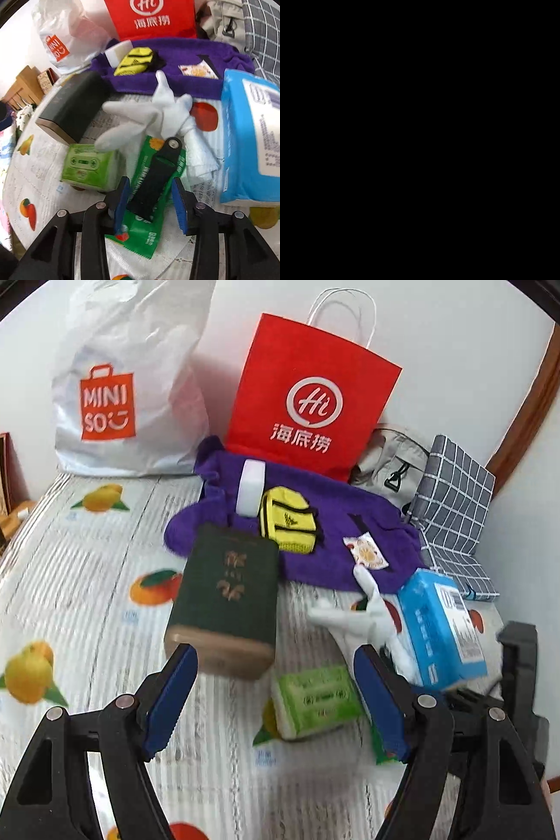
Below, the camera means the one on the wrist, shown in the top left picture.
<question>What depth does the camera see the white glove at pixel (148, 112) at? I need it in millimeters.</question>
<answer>Approximately 149 millimeters</answer>
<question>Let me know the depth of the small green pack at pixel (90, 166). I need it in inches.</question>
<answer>Approximately 5.6 inches</answer>
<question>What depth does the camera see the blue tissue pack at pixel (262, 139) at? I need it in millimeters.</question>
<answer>Approximately 74 millimeters</answer>
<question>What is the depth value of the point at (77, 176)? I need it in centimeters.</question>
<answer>Approximately 14.2 centimeters</answer>
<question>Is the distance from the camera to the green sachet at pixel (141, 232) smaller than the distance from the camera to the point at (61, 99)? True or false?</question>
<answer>True</answer>
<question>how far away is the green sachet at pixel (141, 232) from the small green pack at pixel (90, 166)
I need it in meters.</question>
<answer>Approximately 0.091 meters</answer>
